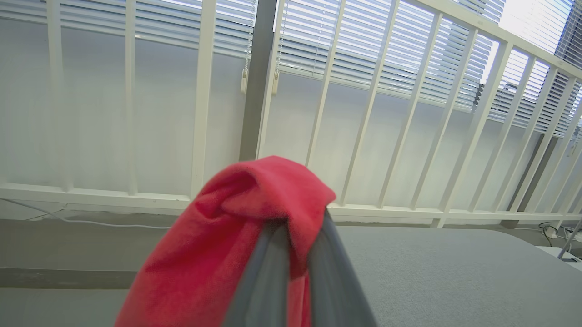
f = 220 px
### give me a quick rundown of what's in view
A gripper at the bottom centre is up against a bunched red cloth, with a flat grey surface to the right. Behind that is a white barred railing, with windows and horizontal blinds beyond it. Some cables are visible at the left and right sides.

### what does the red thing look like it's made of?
Soft fabric

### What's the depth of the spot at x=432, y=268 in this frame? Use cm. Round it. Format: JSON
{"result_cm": 47}

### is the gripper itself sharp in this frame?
No, the gripper fingers at the bottom are blurry.

